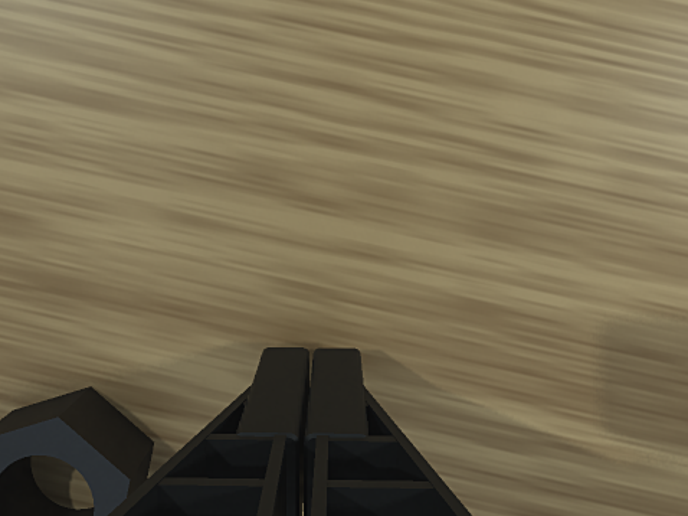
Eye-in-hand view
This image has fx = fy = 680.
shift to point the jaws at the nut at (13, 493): left by 6.3cm; down by 2.3cm
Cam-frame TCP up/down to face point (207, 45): up
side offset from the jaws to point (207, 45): left by 2.2cm
